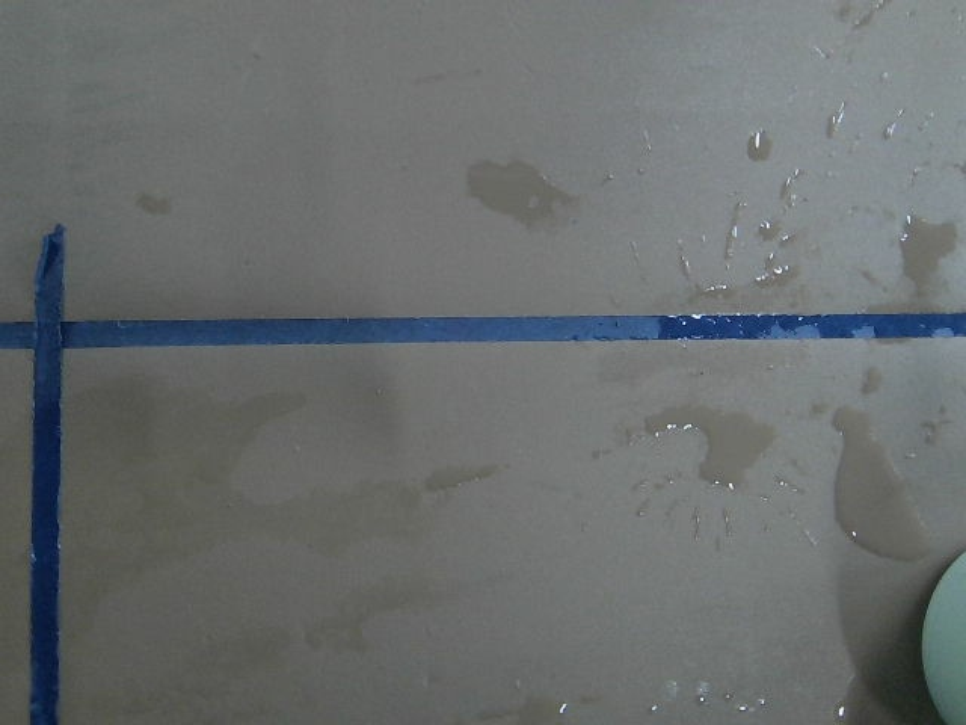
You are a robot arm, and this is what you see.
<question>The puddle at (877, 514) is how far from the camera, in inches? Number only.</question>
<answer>11.4</answer>
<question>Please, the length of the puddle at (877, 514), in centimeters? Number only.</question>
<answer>6.4</answer>
